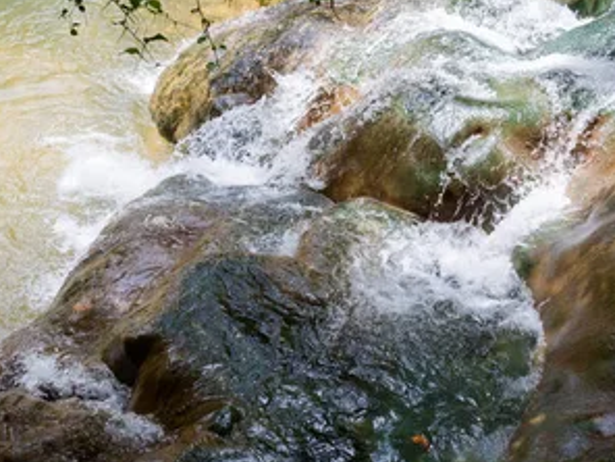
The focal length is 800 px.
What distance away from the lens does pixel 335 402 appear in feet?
15.3

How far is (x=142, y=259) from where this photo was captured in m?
6.51

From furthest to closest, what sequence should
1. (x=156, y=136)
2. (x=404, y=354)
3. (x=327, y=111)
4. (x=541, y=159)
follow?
(x=156, y=136), (x=327, y=111), (x=541, y=159), (x=404, y=354)

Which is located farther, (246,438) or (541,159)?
(541,159)

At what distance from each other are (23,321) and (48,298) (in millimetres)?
356

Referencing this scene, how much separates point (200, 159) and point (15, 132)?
9.07ft

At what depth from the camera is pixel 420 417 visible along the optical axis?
15.3ft

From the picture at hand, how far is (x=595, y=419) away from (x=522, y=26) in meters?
5.83

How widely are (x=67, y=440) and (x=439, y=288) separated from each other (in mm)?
2758

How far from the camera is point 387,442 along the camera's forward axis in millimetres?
4462

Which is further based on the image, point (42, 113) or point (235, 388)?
point (42, 113)

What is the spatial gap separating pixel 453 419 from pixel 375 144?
10.5ft

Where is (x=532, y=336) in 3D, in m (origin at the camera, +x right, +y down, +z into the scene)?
(1.46, 0.68, 5.17)

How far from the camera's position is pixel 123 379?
5.21 meters

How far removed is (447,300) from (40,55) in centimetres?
846

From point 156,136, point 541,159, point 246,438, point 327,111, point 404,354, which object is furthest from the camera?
point 156,136

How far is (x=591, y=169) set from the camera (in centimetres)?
618

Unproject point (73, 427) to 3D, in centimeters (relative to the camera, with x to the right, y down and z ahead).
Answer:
(-133, 112, 452)

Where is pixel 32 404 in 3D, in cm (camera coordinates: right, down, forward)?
(-165, 104, 476)

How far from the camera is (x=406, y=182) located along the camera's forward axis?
268 inches

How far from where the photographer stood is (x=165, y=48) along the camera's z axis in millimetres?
11990

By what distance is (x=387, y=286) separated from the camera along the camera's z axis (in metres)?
5.71

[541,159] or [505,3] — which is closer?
[541,159]
